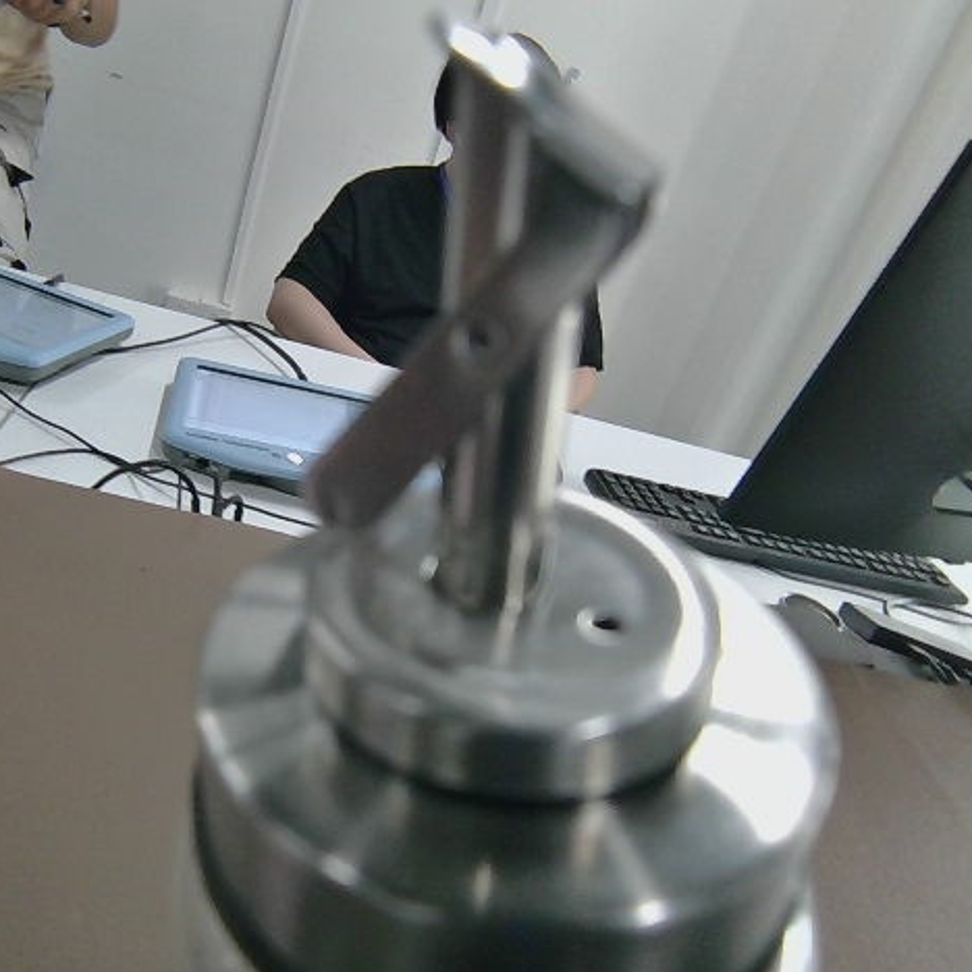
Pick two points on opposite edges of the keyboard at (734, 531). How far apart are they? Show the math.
True span ~ 46.5 cm
Edge pixels: (587, 487), (967, 601)
Span in pixels = sqrt((967 - 587)**2 + (601 - 487)**2) = 397 px
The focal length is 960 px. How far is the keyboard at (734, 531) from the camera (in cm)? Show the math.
Distance = focal length * true span / span in pixels = 960 * 46.5 / 397 = 112.4 cm
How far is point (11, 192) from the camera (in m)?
1.45
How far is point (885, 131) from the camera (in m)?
2.21
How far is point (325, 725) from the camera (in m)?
0.14
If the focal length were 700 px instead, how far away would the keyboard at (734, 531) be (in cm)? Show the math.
Distance = focal length * true span / span in pixels = 700 * 46.5 / 397 = 82.0 cm
